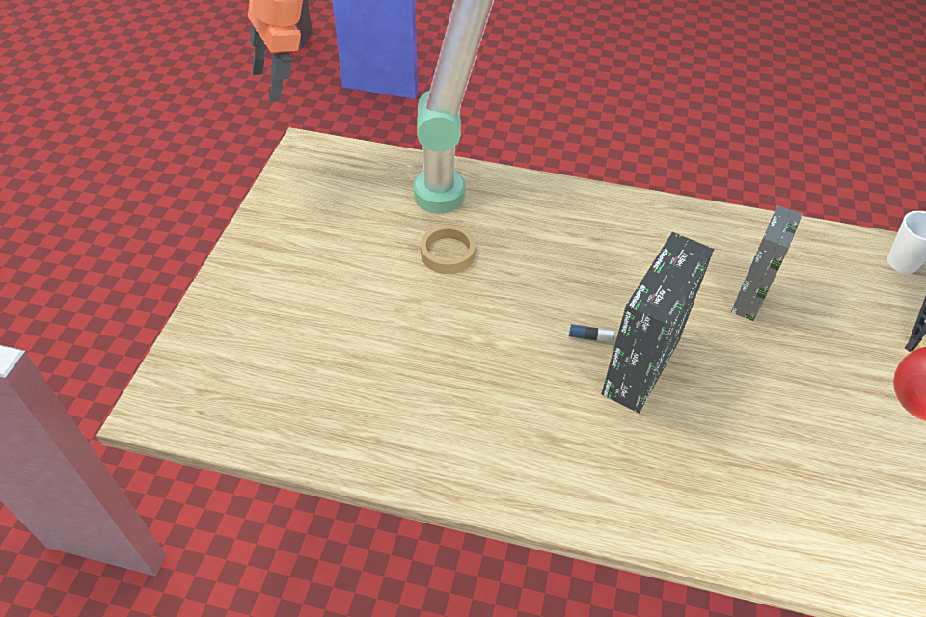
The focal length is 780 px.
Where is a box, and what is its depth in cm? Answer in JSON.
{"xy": [766, 262], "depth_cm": 119.0}
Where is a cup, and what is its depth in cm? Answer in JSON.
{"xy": [909, 244], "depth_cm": 131.2}
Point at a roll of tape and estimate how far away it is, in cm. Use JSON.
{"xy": [449, 234], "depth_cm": 138.8}
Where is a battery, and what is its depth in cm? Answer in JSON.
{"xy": [591, 334], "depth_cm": 124.0}
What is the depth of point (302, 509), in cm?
205.5
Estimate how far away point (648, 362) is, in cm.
107.7
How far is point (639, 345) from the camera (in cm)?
106.5
